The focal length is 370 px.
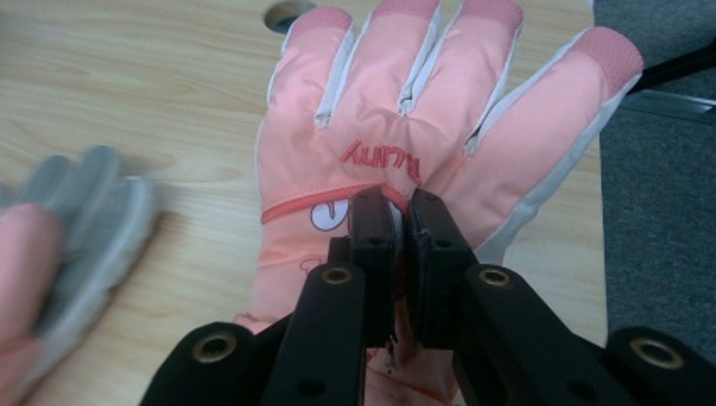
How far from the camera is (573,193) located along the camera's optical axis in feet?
0.74

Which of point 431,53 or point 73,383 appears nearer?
point 431,53

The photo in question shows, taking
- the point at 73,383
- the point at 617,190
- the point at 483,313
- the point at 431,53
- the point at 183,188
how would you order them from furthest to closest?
the point at 617,190 → the point at 183,188 → the point at 73,383 → the point at 431,53 → the point at 483,313

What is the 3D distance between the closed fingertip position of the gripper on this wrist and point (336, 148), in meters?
0.04

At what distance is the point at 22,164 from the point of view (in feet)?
0.83

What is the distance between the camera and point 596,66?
0.12 metres

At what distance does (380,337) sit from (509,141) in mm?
76

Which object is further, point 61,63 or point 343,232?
point 61,63

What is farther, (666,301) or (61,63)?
(666,301)

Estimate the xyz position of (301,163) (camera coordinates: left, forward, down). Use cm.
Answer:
(2.1, 13.6, -1.5)

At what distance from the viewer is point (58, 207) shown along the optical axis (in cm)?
20.7

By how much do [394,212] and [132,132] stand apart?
23.6cm

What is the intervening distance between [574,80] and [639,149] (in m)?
1.09

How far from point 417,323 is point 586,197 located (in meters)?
0.20

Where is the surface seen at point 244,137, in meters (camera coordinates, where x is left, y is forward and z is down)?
(0.079, 0.257, -0.045)

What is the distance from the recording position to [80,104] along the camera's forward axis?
0.919ft

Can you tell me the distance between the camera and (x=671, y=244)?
2.753ft

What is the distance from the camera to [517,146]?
0.383 ft

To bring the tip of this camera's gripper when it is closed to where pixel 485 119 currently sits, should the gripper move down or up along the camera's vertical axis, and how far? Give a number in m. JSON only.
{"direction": "up", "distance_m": 0.036}

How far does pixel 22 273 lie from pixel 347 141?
159mm

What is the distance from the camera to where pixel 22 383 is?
0.17m

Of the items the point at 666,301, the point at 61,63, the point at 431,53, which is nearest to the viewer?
the point at 431,53

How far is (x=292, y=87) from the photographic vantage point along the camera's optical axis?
15.2 centimetres

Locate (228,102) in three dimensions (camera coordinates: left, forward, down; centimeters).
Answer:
(9.6, 27.5, -7.5)

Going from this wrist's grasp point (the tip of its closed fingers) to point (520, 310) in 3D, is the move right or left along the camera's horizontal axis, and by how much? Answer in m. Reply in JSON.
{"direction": "right", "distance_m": 0.019}

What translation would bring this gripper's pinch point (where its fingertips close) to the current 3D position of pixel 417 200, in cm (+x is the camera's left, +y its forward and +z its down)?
(-0.8, -1.1, -0.7)

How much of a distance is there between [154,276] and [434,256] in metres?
0.19
